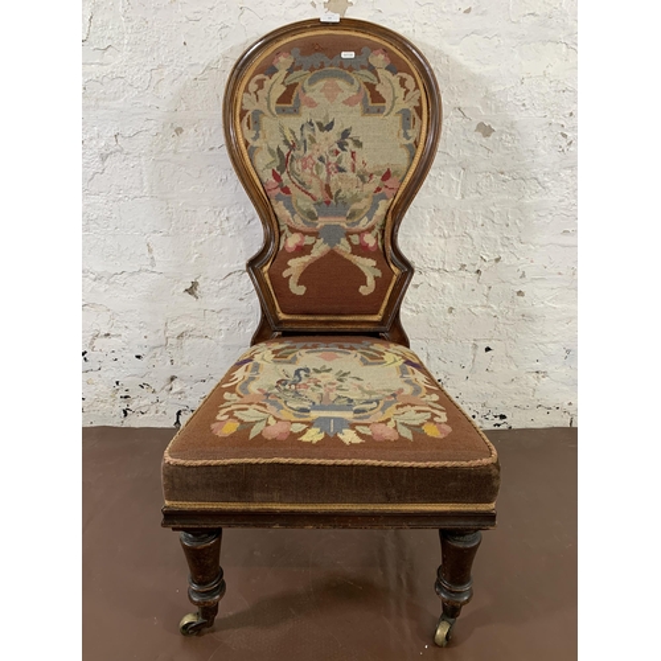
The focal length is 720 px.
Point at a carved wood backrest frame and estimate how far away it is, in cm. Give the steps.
Pixel: (395, 209)
Endpoints: (329, 331), (335, 24)
Span in pixels = √((335 - 329)² + (331 - 24)²) = 307 px
True span ≈ 57.3 cm
Distance = focal length · true span / span in pixels = 720 · 57.3 / 307 = 134.4 cm
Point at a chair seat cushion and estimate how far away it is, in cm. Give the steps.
Pixel: (329, 434)
Endpoints: (179, 431), (483, 434)
Span in pixels = √((483 - 179)² + (434 - 431)²) = 304 px
True span ≈ 42.6 cm
Distance = focal length · true span / span in pixels = 720 · 42.6 / 304 = 100.9 cm
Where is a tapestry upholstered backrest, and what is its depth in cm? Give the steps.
Pixel: (332, 169)
Endpoints: (329, 331), (332, 24)
Span in pixels = √((332 - 329)² + (331 - 24)²) = 307 px
True span ≈ 56.8 cm
Distance = focal length · true span / span in pixels = 720 · 56.8 / 307 = 133.2 cm
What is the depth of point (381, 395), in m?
1.088
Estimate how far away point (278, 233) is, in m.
1.350
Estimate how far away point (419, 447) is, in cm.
99.0
